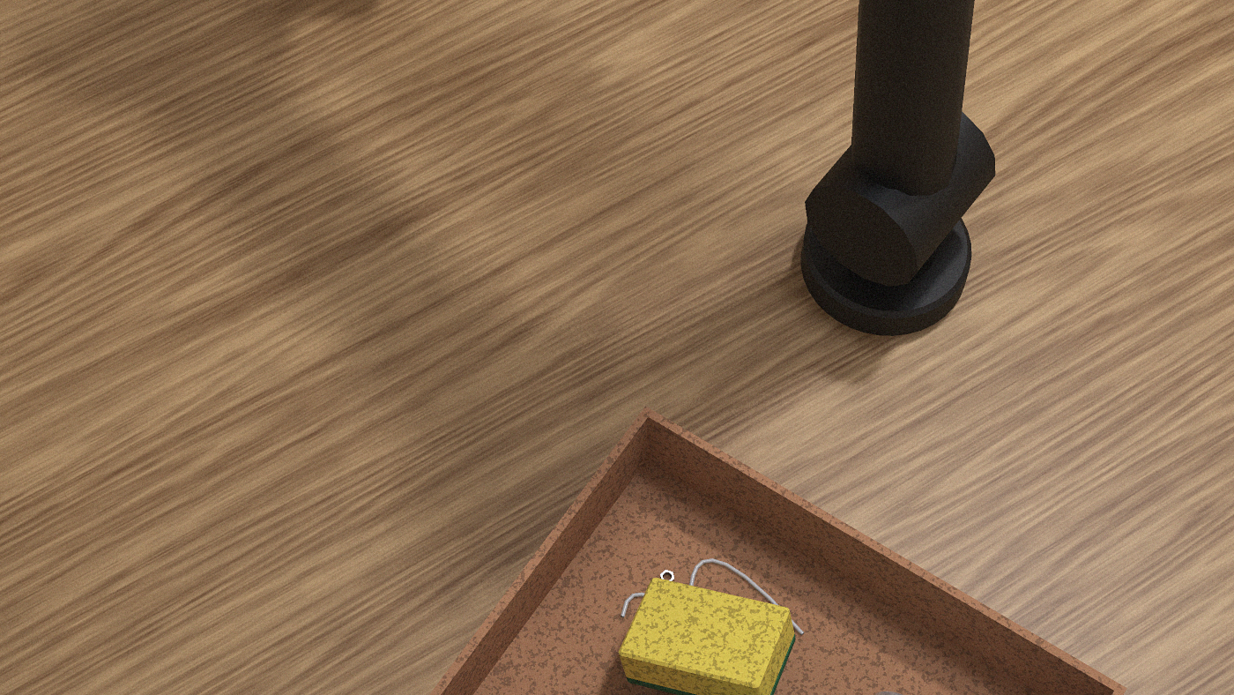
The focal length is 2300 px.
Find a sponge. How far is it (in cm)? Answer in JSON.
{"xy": [706, 642], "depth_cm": 160.6}
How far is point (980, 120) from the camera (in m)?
1.933
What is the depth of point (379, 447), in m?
1.766
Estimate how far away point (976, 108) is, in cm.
193.9
